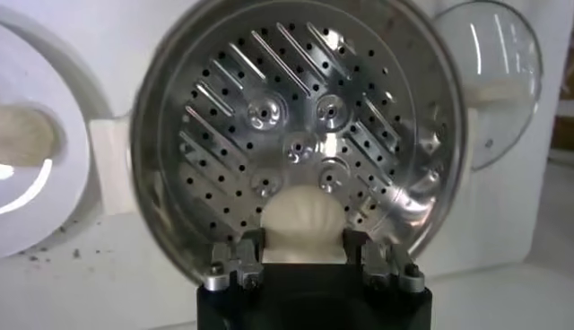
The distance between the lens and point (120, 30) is 38 centimetres.
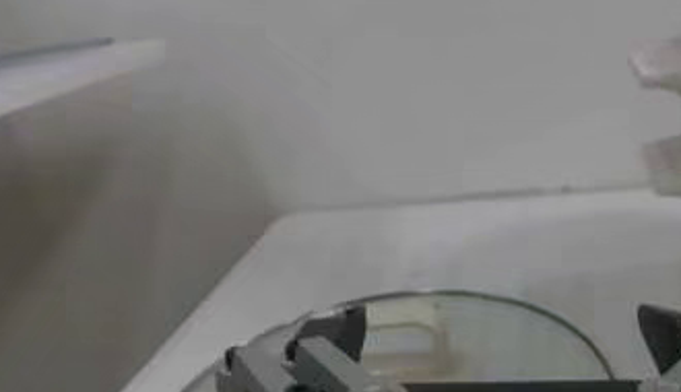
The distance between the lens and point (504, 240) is 62 centimetres.
